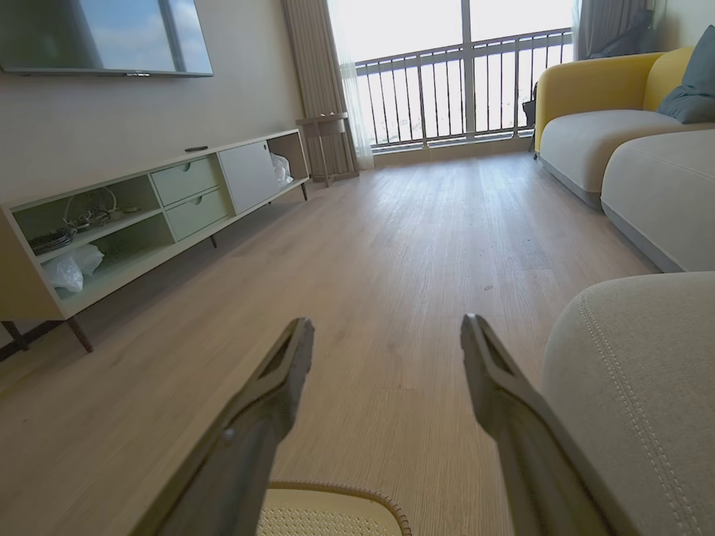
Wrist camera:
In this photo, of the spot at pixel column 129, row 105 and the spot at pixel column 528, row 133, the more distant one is the spot at pixel column 528, row 133.
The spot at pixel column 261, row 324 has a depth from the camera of 118 centimeters.
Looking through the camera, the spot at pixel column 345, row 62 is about 309 centimeters away.
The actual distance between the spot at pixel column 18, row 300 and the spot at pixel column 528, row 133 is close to 330 centimeters.
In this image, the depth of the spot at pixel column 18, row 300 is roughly 112 centimeters.
